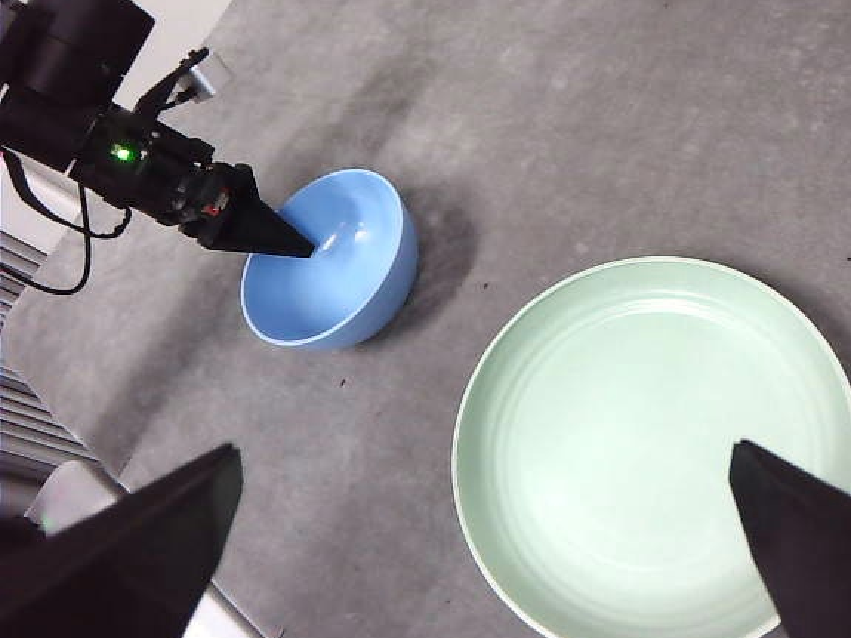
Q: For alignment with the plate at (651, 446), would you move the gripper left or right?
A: right
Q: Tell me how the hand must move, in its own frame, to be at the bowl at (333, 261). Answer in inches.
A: In the end effector's own frame, reaching the bowl at (333, 261) takes a move of 4.5 inches to the left, 3.2 inches down and 14.8 inches forward.
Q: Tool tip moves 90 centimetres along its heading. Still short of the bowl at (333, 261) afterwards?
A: no
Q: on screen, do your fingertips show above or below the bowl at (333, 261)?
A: The fingertips appear below the bowl at (333, 261) in the shot.
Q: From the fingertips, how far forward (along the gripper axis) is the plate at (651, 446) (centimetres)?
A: Approximately 18.8 centimetres.
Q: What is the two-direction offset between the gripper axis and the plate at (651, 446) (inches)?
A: It's 3.3 inches to the right and 4.7 inches down in the gripper's frame.
